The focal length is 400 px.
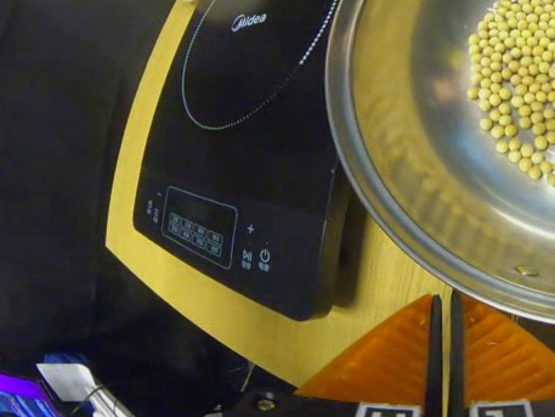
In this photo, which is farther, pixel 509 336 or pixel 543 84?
pixel 543 84

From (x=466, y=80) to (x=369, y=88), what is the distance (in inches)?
2.22

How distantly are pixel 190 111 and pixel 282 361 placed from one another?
9.51 inches

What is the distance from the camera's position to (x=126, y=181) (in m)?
0.559

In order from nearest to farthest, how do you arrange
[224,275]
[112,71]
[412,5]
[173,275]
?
[412,5] → [224,275] → [173,275] → [112,71]

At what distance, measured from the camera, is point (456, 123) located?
0.174 m

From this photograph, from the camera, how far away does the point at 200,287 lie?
38.5cm

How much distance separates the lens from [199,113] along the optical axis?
31.8 centimetres

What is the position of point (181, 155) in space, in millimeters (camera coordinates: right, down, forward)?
(-85, -47, 330)

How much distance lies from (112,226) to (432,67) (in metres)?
0.562

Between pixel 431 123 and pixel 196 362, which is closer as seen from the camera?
pixel 431 123

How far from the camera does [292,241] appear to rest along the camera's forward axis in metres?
0.231

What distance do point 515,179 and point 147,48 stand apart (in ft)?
3.350

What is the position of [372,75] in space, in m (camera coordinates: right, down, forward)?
(0.044, -0.073, 0.175)

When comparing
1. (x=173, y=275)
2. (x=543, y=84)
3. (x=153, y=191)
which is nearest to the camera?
(x=543, y=84)

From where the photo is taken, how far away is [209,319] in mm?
375

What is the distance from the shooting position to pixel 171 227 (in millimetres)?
333

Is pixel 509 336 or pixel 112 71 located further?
pixel 112 71

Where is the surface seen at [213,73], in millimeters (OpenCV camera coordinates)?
(-61, -122, 314)

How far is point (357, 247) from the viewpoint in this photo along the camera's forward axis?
0.819 ft

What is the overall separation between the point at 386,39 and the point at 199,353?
113.1 centimetres

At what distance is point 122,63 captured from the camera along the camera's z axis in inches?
39.12

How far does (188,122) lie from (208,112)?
2.9cm
